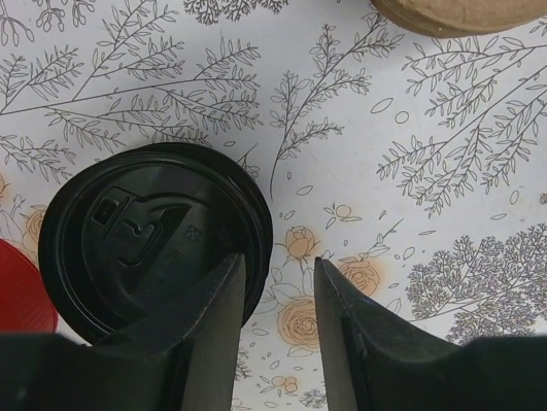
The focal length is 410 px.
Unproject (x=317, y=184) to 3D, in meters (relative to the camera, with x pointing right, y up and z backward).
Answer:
(0.023, 0.010, -0.208)

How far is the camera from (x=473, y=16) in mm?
105

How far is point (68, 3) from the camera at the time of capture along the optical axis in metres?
0.184

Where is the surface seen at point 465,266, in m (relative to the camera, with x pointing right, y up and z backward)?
(0.106, -0.034, -0.219)

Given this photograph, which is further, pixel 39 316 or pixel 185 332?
pixel 39 316

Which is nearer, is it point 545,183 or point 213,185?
point 213,185

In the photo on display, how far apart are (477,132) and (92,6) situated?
18.7 centimetres

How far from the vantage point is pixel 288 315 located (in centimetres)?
24.1

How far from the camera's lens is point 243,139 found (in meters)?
0.202

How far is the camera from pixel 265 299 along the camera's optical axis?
238 mm

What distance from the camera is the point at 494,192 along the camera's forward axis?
0.201m

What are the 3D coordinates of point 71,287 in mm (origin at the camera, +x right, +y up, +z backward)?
(-86, -35, -171)

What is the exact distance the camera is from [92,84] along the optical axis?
19.7cm

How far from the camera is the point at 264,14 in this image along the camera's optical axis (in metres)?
0.179

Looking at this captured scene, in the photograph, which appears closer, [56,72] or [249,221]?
[249,221]

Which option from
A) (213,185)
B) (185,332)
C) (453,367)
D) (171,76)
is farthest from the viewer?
(171,76)

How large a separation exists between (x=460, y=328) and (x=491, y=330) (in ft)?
0.060

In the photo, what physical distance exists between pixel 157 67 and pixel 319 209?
0.106 metres

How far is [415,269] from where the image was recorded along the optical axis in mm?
222

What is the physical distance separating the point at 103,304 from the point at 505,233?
20.4cm

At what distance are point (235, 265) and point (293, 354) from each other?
5.74 inches

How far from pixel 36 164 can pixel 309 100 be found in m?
0.148

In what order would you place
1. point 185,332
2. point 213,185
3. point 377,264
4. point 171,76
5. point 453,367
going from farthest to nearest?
1. point 377,264
2. point 171,76
3. point 213,185
4. point 185,332
5. point 453,367
